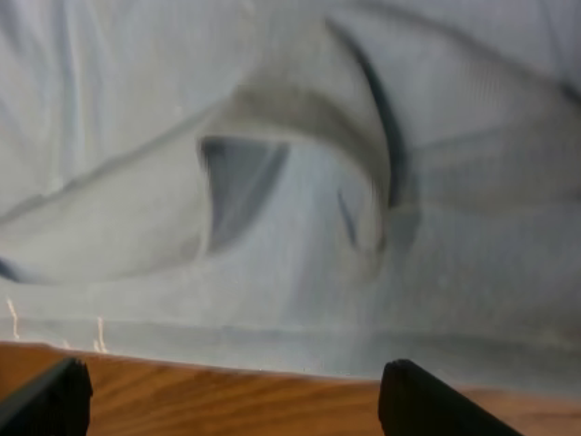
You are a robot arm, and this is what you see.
> Which would the camera see as farther away: the spot at pixel x=347, y=264 or the spot at pixel x=14, y=126?
The spot at pixel x=14, y=126
> Depth check: which is nearer the camera, the spot at pixel x=570, y=131 or the spot at pixel x=242, y=179?
The spot at pixel x=570, y=131
> what depth is the spot at pixel x=2, y=271 at
In cm, please.
31.3 cm
> how about the spot at pixel x=148, y=53, is it farther than 32 cm from the camera
No
> How far is the spot at pixel x=17, y=350 from me, looking through this camera in cm?
36.6 cm
